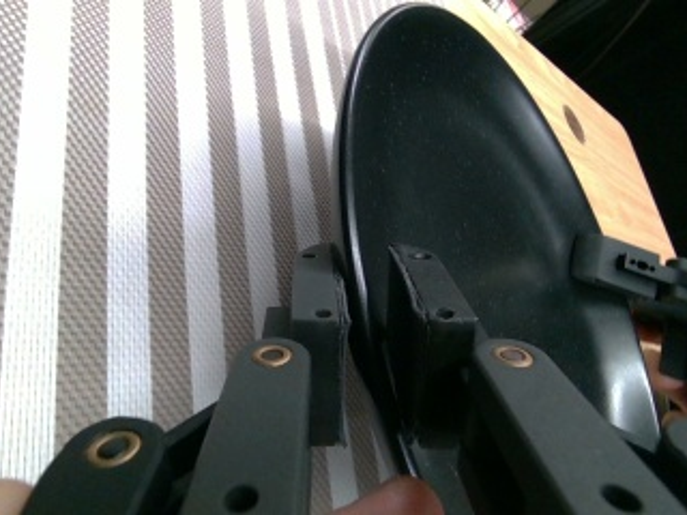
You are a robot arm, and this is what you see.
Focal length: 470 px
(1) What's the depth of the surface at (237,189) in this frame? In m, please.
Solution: 0.16 m
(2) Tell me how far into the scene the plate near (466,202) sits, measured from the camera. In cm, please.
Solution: 20 cm
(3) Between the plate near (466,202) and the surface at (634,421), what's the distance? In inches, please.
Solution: 5 in
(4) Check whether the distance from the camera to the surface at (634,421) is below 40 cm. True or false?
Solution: true
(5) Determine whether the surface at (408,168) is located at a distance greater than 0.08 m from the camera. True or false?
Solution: true
